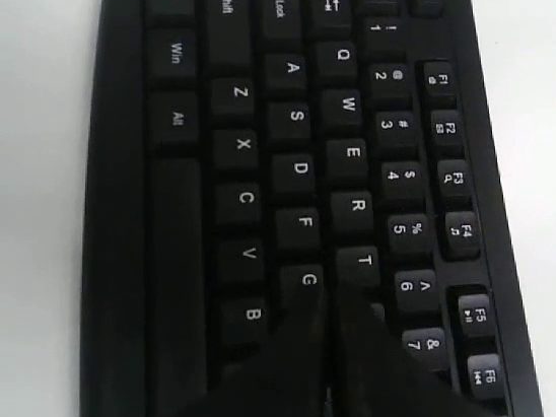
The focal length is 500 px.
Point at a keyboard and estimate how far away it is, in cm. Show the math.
Position in the image: (291, 133)
Edge pixels: (85, 228), (501, 196)
Span in pixels = sqrt((501 - 85)**2 + (228 - 196)**2) = 417 px
Real span ~ 14.3 cm
Distance from the camera = focal length * real span / span in pixels = 500 * 14.3 / 417 = 17.1 cm
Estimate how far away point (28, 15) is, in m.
0.187
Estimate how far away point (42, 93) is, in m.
0.181
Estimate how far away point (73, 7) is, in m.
0.191
